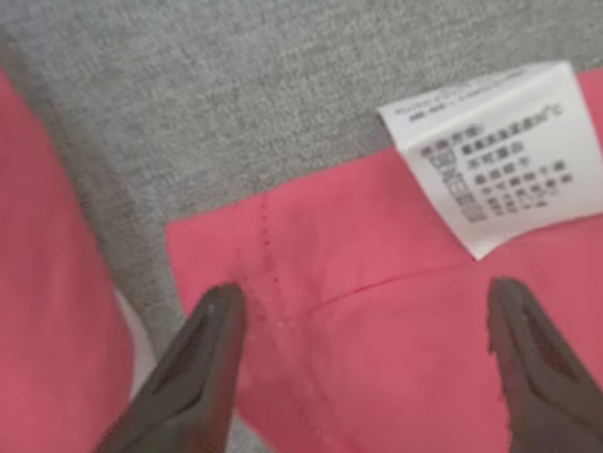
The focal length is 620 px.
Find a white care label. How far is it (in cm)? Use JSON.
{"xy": [492, 136], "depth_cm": 8.6}
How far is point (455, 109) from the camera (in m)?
0.086
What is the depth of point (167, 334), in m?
0.115
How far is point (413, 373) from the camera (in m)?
0.120
